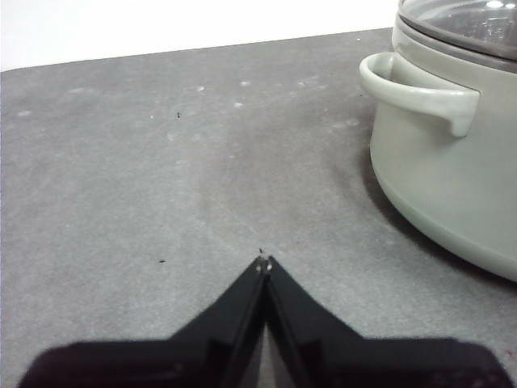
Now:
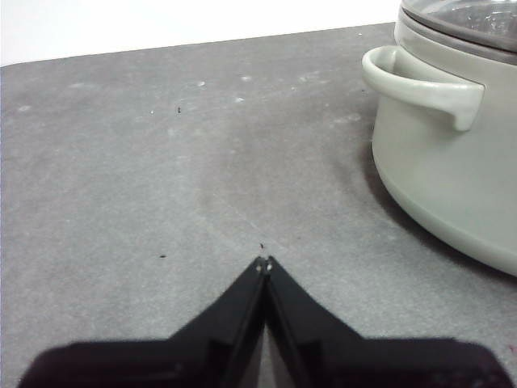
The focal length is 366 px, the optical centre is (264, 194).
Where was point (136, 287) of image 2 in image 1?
[136, 292]
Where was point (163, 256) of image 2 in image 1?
[162, 261]
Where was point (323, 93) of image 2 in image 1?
[322, 98]
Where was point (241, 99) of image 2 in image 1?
[240, 104]
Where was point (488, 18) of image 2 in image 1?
[484, 25]
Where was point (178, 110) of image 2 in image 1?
[178, 115]
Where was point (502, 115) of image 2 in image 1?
[498, 121]
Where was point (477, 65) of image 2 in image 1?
[473, 72]
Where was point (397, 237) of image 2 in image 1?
[396, 242]
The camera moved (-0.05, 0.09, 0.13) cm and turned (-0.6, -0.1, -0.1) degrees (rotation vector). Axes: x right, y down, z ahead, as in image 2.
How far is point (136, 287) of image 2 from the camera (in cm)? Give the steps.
Same point in image 1: (136, 292)
Lens distortion: small
With the camera's turn undone = (136, 292) rotated by (0.6, 0.1, 0.1) degrees = (137, 288)
Disparity in x = 137 - 136 = 1 px, too small to triangulate
Depth ≈ 24.6 cm
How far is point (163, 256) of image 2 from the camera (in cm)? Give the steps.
Same point in image 1: (162, 261)
Lens distortion: small
With the camera's turn undone = (162, 261) rotated by (0.6, 0.1, 0.1) degrees = (163, 257)
Disparity in y = 257 - 256 = 1 px, too small to triangulate
Depth ≈ 26.6 cm
